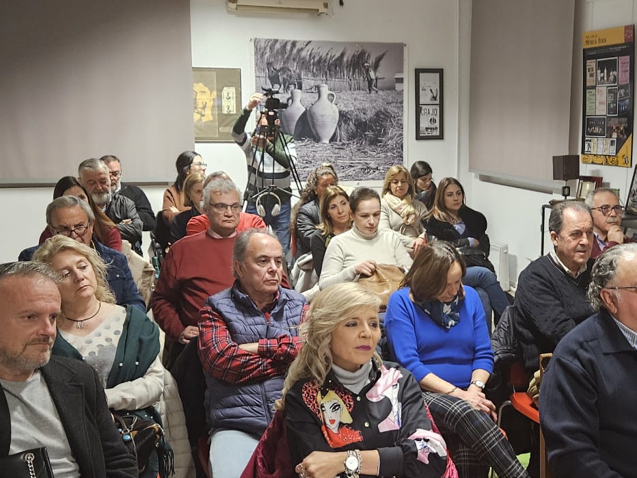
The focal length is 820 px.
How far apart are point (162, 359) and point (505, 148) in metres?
5.04

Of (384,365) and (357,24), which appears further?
(357,24)

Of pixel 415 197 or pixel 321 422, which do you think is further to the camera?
pixel 415 197

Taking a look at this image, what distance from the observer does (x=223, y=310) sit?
320cm

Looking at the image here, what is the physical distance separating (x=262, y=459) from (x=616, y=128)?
5.13 m

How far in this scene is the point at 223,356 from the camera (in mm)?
3026

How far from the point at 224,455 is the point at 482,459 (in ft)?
3.11

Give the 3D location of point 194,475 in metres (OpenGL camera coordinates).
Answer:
(-0.47, -0.91, -3.21)

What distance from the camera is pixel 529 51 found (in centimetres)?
774

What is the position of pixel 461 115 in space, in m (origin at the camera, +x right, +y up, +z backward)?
(1.64, 1.41, -9.28)

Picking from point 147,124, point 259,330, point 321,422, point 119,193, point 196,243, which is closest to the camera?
point 321,422

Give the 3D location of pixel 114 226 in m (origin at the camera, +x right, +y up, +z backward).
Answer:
(-1.18, 0.07, -5.04)

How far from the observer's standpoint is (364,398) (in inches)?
98.5

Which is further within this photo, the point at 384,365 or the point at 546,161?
the point at 546,161

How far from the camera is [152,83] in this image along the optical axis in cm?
838

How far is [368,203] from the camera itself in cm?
479

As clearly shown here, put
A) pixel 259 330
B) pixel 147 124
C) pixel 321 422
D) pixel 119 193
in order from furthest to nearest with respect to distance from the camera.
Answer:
pixel 147 124 → pixel 119 193 → pixel 259 330 → pixel 321 422

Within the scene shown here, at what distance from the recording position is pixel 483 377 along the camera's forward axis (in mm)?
3473

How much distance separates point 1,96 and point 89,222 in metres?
4.51

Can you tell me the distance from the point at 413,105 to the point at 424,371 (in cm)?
608

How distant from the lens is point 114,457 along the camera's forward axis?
2.47m

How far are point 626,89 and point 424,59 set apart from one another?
307 cm

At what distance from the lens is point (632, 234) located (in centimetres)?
610
